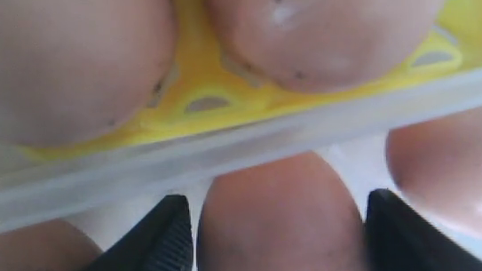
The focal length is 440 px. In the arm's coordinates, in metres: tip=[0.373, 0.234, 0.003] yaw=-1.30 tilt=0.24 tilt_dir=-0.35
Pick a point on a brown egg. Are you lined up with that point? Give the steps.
Brown egg: pixel (284, 261)
Where the gripper would land: (277, 225)
Offset right in the picture ≈ -0.003 m
Offset up in the picture ≈ 0.004 m
Picture right, in the arm's axes = (cos(yaw), sin(yaw)) = (cos(-1.30), sin(-1.30)) = (0.267, -0.964)
Picture up, in the arm's axes = (-sin(yaw), cos(yaw)) = (0.964, 0.267)
Move = offset right × picture right + offset up × picture up = -0.003 × (0.267, -0.964) + 0.004 × (0.964, 0.267) = (0.003, 0.004) m
New position = tip + move = (0.373, 0.234) + (0.003, 0.004) = (0.376, 0.238) m
Length of the move = √(0.003² + 0.004²) = 0.005 m
Lined up (within 0.02 m)? 0.005 < 0.02, so yes
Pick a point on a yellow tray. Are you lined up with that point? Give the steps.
Yellow tray: pixel (205, 98)
Where the gripper would land: (277, 225)
Offset right in the picture ≈ -0.019 m
Offset up in the picture ≈ 0.039 m
Picture right, in the arm's axes = (cos(yaw), sin(yaw)) = (cos(-1.30), sin(-1.30)) = (0.267, -0.964)
Picture up, in the arm's axes = (-sin(yaw), cos(yaw)) = (0.964, 0.267)
Move = offset right × picture right + offset up × picture up = -0.019 × (0.267, -0.964) + 0.039 × (0.964, 0.267) = (0.033, 0.029) m
New position = tip + move = (0.373, 0.234) + (0.033, 0.029) = (0.406, 0.263) m
Length of the move = √(0.033² + 0.029²) = 0.044 m
Lined up (within 0.02 m)? 0.044 ≥ 0.02, so no
